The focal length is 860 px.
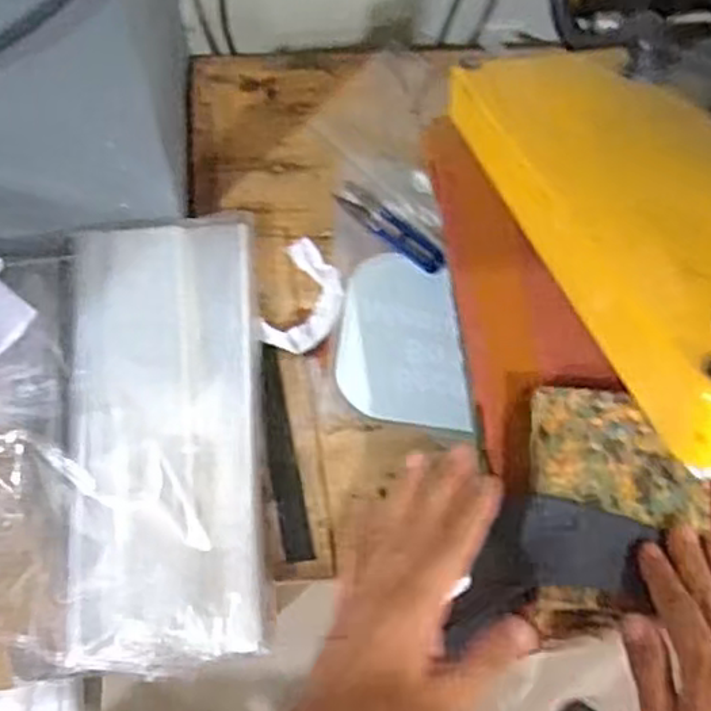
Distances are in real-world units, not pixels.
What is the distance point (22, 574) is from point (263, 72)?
503 millimetres

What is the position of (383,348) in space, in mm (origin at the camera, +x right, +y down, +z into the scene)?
(24, -6, 737)

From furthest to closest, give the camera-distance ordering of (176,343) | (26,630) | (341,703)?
(176,343), (26,630), (341,703)

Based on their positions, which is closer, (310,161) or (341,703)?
(341,703)

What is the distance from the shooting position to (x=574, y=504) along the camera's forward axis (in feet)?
1.76

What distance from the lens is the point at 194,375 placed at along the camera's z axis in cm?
69.2

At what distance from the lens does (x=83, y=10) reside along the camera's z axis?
1.630ft

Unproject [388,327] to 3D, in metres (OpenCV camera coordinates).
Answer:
(0.028, -0.024, 0.745)

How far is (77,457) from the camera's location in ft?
2.21

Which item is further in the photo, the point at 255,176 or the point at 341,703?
the point at 255,176

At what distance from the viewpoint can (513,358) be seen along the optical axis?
1.896ft

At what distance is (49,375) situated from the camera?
71.4 centimetres

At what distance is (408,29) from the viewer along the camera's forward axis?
86.8 cm

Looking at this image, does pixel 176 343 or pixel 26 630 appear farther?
pixel 176 343

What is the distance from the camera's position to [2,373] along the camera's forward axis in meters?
0.70

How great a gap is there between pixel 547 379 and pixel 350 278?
0.800 ft

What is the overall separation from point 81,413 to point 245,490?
5.90 inches

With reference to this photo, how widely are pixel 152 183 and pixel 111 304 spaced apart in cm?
11.4

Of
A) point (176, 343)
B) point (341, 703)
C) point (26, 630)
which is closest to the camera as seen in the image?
point (341, 703)

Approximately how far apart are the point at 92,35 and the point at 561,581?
1.432 ft

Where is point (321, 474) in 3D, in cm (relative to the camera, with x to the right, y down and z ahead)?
(-2.8, 9.7, 69.9)

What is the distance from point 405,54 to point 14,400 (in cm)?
49.8

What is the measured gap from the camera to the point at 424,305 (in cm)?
75.1
